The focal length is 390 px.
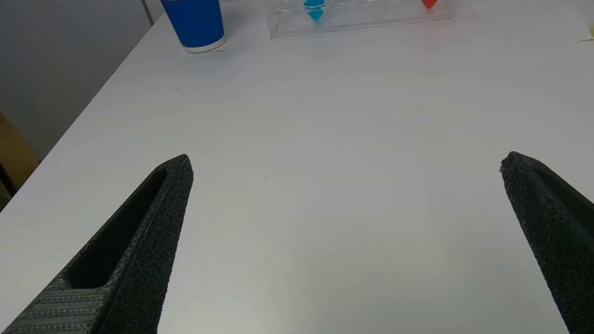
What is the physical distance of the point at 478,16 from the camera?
0.483 metres

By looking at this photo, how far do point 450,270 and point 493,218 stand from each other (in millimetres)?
52

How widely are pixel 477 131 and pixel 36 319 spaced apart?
320 millimetres

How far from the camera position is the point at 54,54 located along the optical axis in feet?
2.714

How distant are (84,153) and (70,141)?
0.111 feet

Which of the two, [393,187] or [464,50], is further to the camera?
[464,50]

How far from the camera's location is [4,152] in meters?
1.756

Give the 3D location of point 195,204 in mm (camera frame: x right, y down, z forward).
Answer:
(-77, 29, 306)

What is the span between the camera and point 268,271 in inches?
9.79

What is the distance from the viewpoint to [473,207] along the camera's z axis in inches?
10.17

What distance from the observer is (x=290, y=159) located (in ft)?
1.074

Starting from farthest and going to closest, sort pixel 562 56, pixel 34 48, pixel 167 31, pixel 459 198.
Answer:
pixel 34 48 → pixel 167 31 → pixel 562 56 → pixel 459 198

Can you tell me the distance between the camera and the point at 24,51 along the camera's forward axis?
83.0 cm

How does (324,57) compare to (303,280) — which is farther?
(324,57)

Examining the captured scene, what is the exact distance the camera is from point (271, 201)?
0.294 meters

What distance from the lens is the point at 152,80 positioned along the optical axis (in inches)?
18.75

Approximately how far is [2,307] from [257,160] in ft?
0.654

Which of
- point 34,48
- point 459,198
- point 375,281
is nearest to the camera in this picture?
point 375,281

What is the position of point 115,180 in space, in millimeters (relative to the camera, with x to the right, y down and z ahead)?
(-155, 11, 344)

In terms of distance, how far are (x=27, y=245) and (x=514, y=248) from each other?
1.126 feet

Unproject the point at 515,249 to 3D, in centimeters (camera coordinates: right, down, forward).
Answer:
(13.4, 5.0, 23.0)

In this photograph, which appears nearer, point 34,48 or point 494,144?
point 494,144
